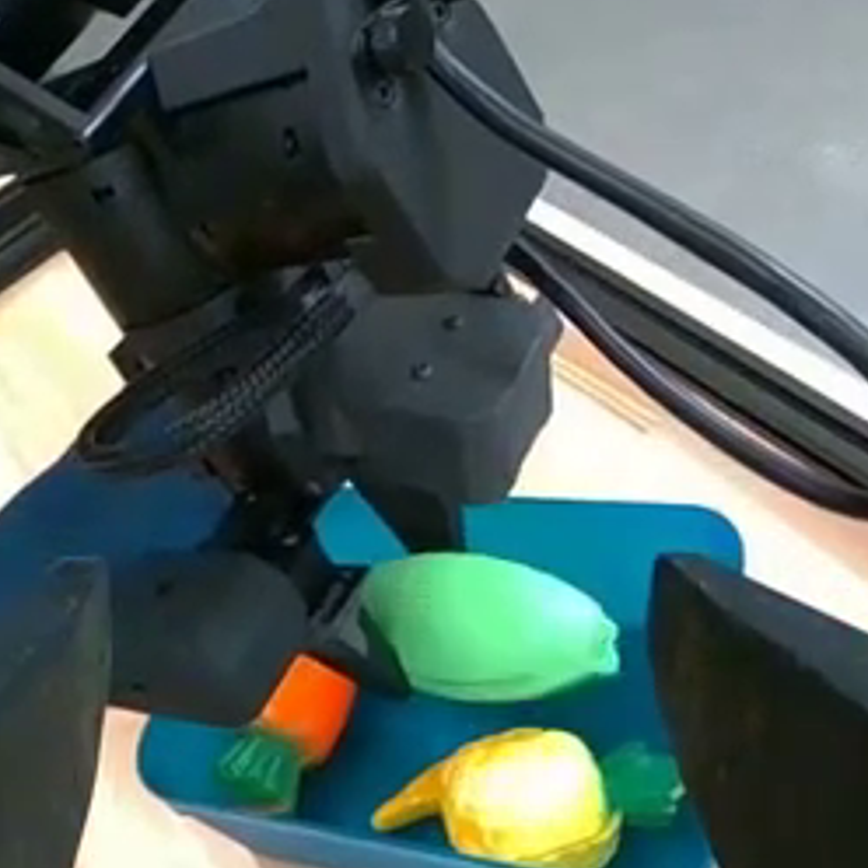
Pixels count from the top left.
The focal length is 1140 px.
**Question:** Given a 8 cm finger opening, is the yellow lemon located at column 526, row 796 too wide?
A) Yes B) No
**Answer:** B)

**Question:** The tub located at column 649, row 526 doesn't move. Which direction in the frame, up or down, does the yellow lemon located at column 526, row 796 have to travel to reach it?
A) up B) down
**Answer:** A)

